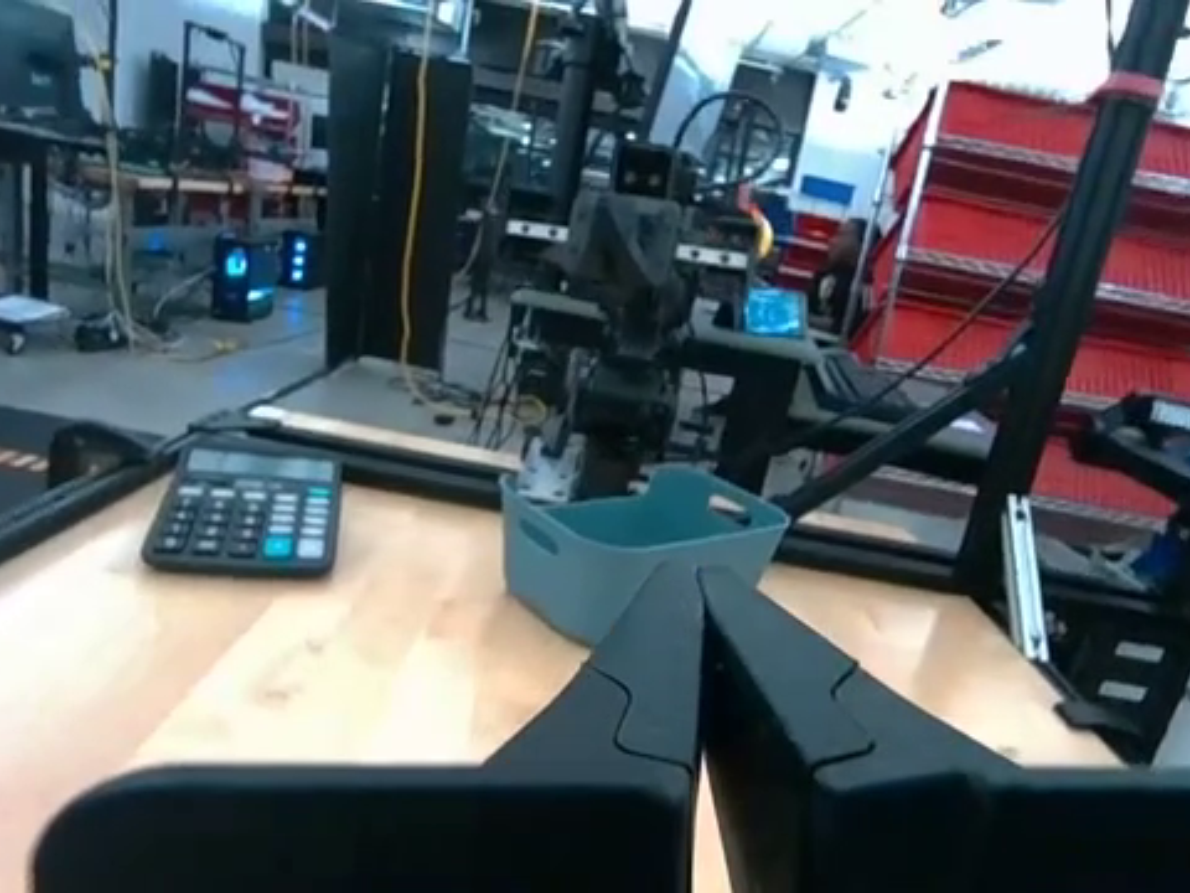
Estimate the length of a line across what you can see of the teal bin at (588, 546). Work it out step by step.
Physical span ≈ 20.0 cm
Edge pixels: (504, 564), (776, 547)
Apparent span = √((776 − 504)² + (564 − 547)²) = 273 px
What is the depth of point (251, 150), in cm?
460.5
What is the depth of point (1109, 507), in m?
2.47
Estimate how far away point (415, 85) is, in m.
3.38
